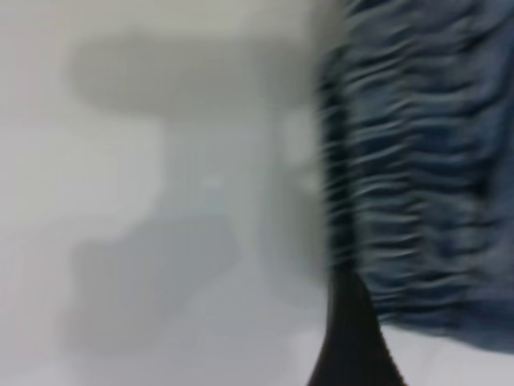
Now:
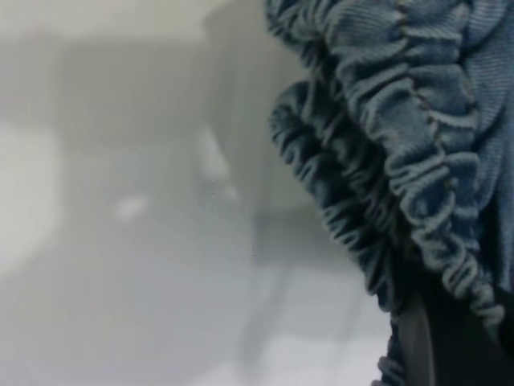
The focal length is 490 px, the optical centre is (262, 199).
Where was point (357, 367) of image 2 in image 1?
[456, 350]
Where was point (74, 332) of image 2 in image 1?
[212, 284]
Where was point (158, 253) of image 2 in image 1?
[285, 225]
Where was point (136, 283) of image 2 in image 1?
[265, 249]
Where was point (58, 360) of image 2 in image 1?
[198, 306]
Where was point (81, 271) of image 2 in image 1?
[222, 233]
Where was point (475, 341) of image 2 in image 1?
on the gripper
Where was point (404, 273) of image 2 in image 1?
moved
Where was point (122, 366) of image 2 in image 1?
[248, 318]
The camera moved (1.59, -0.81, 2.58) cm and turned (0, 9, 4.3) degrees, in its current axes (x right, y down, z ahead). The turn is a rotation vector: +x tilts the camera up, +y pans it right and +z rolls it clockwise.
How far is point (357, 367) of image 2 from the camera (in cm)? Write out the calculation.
Match in image 1: (456, 350)
Lens distortion: small
Corrected for the turn = (456, 350) rotated by (0, -9, -4.3) degrees = (382, 331)
Shift in y = 331 - 367 = -36 px
Pixels from centre = 331 - 199 = 132 px
Depth = (focal length * move down - pixels from centre * move ahead) / shift = (490 * (-0.81) - 132 * 2.58) / (-36) = (-396.9 - 340.56) / (-36) = -737.46 / (-36) = 20.5 cm
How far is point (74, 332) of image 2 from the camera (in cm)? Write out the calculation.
Match in image 1: (212, 284)
Lens distortion: small
Corrected for the turn = (212, 284) rotated by (0, -9, -4.3) degrees = (139, 293)
Shift in x = 139 - 74 = 65 px
Pixels from centre = 139 - 262 = -123 px
Depth = (focal length * move right - pixels from centre * move ahead) / shift = (490 * 1.59 - (-123) * 2.58) / 65 = (779.1 - (-317.34)) / 65 = 1096.44 / 65 = 16.9 cm
